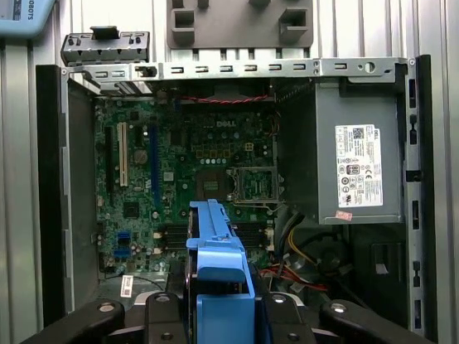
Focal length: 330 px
- Determine the physical width of the white sticker at 358,149. Answer in m.
- approximately 0.042 m
- how big is the white sticker at 358,149 lengthwise
Answer in m.
- approximately 0.077 m
- Quick one: depth of the white sticker at 358,149? Answer in m.
- approximately 0.309 m
